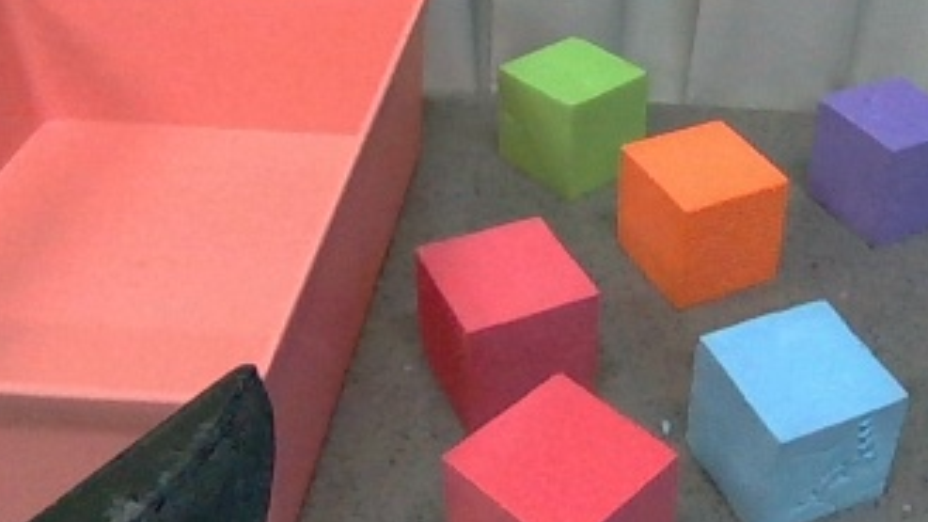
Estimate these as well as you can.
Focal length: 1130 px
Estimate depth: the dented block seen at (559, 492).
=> 375 mm from the camera.
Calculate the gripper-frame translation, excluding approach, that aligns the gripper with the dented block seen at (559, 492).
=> 33 mm left and 203 mm down, roughly.
